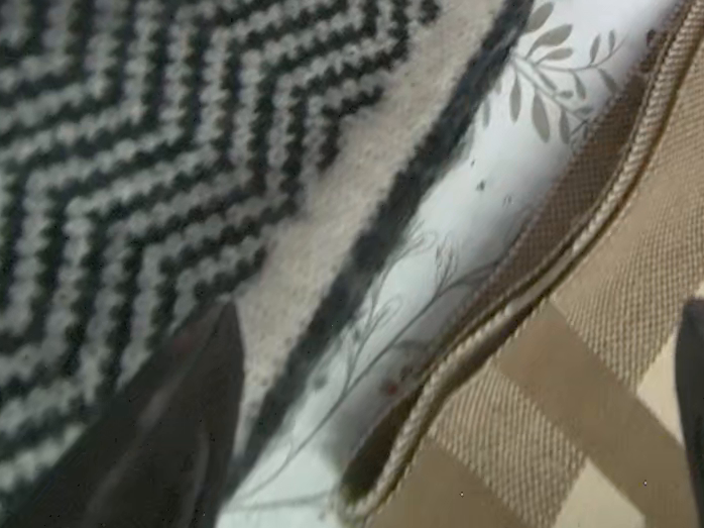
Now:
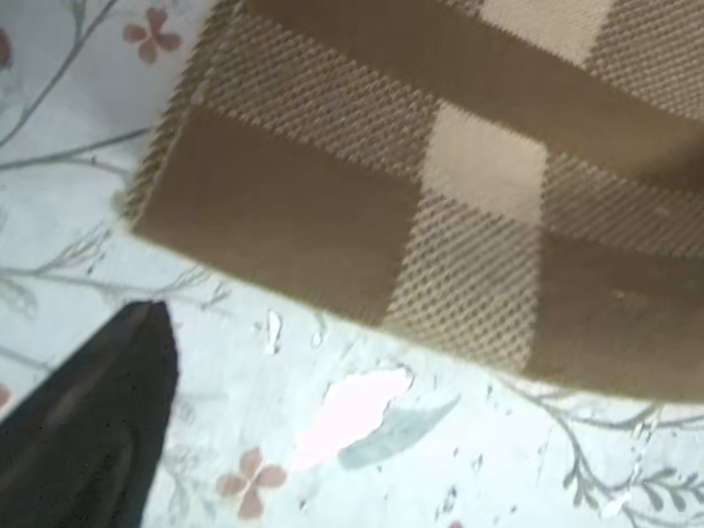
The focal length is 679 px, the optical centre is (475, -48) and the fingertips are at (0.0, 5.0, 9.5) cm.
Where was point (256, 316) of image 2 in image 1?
out of view
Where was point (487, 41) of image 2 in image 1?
[634, 415]
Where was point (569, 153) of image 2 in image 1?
out of view
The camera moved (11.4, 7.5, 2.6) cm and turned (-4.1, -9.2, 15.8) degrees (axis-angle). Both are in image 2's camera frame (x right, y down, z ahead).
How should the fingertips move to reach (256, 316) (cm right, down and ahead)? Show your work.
In image 1: out of view, so can't triangulate
Estimated depth ~ 16.0 cm
Right of the camera ~ -5.1 cm
Down from the camera ~ 8.0 cm
From the fingertips = (right, down, depth) - fingertips = (-5.1, 8.0, 16.0) - (0.0, 5.0, 9.5) = (-5.1, 3.0, 6.5) cm
Between the fingers? no
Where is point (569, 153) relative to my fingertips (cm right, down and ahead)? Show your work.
In image 1: out of view, so can't triangulate
Estimated depth ~ 17.1 cm
Right of the camera ~ 2.4 cm
Down from the camera ~ 4.8 cm
From the fingertips = (right, down, depth) - fingertips = (2.4, 4.8, 17.1) - (0.0, 5.0, 9.5) = (2.4, -0.2, 7.6) cm
Between the fingers? no
